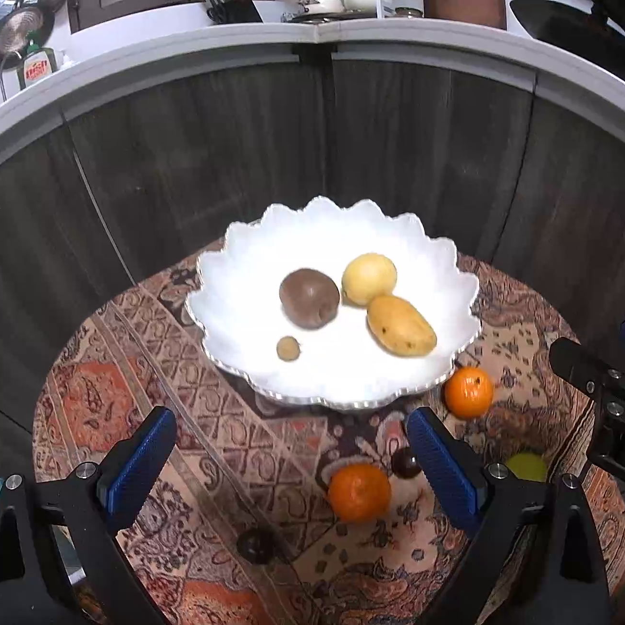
Going by the image alone, is the small brown fruit near (288, 348) on the right or the left of the white bowl near (464, 279)?
Options: right | left
left
Using the kiwi near (308, 298) as the anchor, say whether the white bowl near (464, 279) is right or left of it in the image.
Options: left | right
right
Moving the white bowl near (464, 279) toward the patterned cloth near (113, 384): up or down, as seen in the picture?
Options: up | down
down
Horizontally in the image, is the white bowl near (464, 279) on the left or the right of the patterned cloth near (113, 384)?
Options: left | right
right
